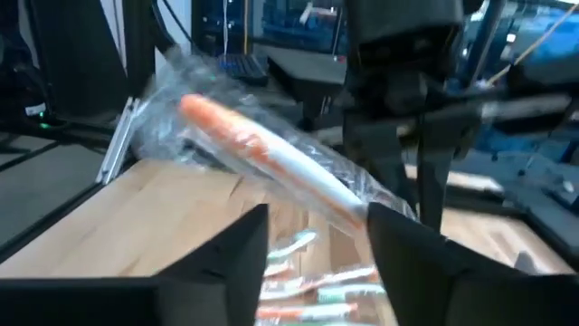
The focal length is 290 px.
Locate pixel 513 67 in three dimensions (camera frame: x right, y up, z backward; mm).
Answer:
(120, 52, -158)

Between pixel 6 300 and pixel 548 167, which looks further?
pixel 548 167

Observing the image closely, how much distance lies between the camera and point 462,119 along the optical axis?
15.9 cm

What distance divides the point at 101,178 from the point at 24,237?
0.139 m

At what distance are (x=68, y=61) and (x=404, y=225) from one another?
2.682 metres

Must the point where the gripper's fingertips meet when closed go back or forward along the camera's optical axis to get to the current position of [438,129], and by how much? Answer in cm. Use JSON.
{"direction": "forward", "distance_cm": 5.3}

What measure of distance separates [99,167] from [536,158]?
4.278 meters

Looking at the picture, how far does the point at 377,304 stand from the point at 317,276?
73 millimetres

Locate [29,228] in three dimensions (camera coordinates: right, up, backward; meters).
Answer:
(-0.316, -0.078, -0.344)

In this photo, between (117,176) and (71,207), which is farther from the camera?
(117,176)

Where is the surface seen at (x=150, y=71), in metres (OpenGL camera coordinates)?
(-0.248, 0.157, -0.501)

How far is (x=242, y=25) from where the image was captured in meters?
3.359

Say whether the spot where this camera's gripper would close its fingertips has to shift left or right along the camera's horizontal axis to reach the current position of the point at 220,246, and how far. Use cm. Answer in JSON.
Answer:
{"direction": "left", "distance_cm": 2.8}

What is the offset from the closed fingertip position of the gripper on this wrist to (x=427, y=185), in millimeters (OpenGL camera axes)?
(63, 6, -51)

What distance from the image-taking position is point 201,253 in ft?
0.218

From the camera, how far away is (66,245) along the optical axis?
0.333m

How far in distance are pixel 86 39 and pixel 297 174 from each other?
2.747m

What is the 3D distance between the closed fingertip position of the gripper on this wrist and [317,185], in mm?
10

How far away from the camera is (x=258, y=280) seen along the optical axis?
8.6 centimetres

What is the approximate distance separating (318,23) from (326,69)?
2615 millimetres

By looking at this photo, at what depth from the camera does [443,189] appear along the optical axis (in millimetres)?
160

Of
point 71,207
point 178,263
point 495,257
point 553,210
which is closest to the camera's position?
point 178,263

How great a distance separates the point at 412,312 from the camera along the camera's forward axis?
74 mm

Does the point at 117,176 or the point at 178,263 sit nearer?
the point at 178,263

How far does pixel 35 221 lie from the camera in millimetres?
356

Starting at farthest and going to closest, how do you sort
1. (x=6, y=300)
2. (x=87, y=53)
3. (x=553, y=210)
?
(x=553, y=210)
(x=87, y=53)
(x=6, y=300)

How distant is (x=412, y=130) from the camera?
0.578 ft
